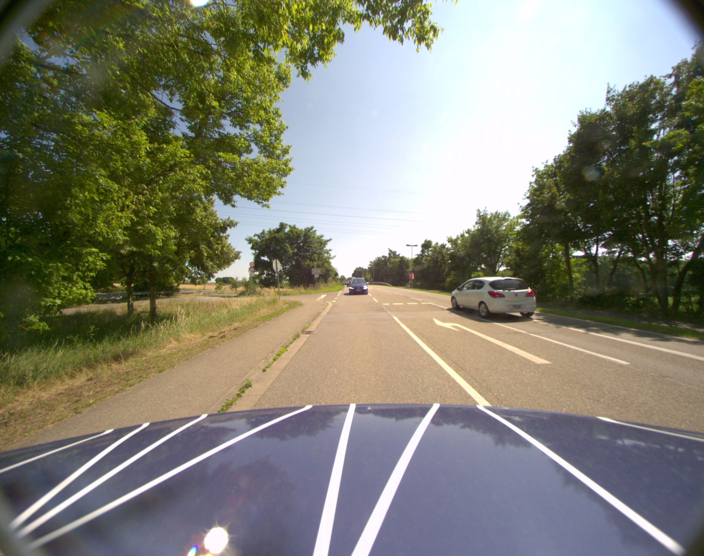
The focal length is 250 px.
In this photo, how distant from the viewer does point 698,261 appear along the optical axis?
10496 mm

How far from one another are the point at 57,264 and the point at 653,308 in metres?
19.5

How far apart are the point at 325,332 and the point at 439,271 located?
34903 millimetres

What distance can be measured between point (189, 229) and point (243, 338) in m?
3.34

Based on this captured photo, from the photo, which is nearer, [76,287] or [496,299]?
[76,287]

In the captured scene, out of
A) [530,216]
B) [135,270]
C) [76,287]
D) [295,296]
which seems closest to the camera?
[76,287]

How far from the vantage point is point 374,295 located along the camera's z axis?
22.9 metres

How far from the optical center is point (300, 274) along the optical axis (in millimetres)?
37297

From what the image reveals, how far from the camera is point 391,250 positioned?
77.2m

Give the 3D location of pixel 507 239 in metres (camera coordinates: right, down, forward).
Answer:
(16.05, -4.31, 25.73)

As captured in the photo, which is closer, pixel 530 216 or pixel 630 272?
pixel 630 272

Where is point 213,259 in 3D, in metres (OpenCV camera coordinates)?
(-7.09, -1.09, 12.47)

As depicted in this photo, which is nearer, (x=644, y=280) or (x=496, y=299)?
(x=496, y=299)

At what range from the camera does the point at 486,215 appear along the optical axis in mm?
27238

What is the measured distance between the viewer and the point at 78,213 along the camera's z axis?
3214 mm

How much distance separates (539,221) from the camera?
15186 millimetres

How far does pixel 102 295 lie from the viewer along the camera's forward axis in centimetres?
565

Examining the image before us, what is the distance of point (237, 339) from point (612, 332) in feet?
34.0

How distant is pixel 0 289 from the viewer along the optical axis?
3.25 m

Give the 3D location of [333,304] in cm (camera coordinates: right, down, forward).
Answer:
(-125, 154, 1595)

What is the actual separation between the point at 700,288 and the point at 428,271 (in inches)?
1382

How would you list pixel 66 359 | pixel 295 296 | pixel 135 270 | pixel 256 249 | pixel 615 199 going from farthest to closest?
pixel 256 249 > pixel 295 296 > pixel 615 199 > pixel 135 270 > pixel 66 359

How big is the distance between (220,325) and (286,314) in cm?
282
